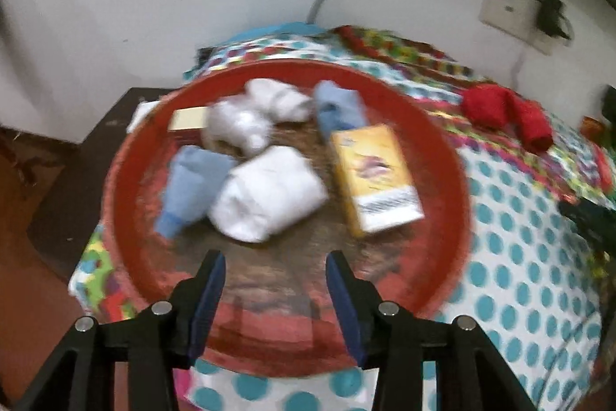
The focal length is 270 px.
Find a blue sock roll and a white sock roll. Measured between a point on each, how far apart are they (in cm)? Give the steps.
Blue sock roll: pixel (191, 183), depth: about 18.5 cm
White sock roll: pixel (269, 196), depth: about 18.8 cm
Offset across the image: about 5.6 cm
Depth offset = 18.8 - 18.5 = 0.3 cm
Straight-line distance = sqrt(offset across the image^2 + depth offset^2) = sqrt(5.6^2 + 0.3^2) = 5.6 cm
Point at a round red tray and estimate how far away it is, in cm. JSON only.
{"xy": [453, 162], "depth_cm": 21.3}
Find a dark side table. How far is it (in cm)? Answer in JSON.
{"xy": [72, 188], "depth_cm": 44.3}
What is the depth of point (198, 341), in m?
0.071
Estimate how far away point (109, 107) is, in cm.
75.8
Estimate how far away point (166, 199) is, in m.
0.187
